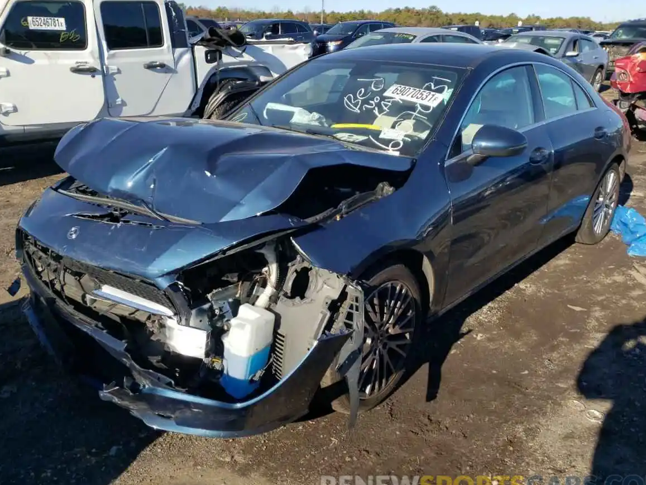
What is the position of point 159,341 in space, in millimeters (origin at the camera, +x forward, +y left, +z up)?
(2681, 743, -452)

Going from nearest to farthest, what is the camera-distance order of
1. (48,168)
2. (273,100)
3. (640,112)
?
(273,100), (48,168), (640,112)

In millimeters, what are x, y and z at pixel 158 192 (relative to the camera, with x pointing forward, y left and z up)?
(2676, 744, 227)

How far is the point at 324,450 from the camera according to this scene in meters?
2.88

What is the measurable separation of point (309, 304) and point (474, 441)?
1158 millimetres

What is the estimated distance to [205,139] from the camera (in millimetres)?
2918

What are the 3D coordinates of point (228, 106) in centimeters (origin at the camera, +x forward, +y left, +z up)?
(787, 126, 181)

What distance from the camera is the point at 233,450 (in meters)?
2.86

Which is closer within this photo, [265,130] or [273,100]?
[265,130]

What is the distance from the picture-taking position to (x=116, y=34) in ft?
24.9

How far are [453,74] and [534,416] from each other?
2.06 m

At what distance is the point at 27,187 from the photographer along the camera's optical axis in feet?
22.8

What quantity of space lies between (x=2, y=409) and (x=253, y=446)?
1.34 metres

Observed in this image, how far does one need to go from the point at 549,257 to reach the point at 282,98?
2.89 m

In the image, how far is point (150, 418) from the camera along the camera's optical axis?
2457 millimetres

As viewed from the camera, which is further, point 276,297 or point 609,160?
point 609,160

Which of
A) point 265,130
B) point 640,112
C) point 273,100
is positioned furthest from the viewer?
point 640,112

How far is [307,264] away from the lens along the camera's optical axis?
8.68 ft

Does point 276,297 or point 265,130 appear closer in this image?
point 276,297

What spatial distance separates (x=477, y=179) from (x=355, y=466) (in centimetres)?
175

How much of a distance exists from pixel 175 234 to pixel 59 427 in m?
1.26

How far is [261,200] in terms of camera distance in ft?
8.36

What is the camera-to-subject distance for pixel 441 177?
10.6 feet
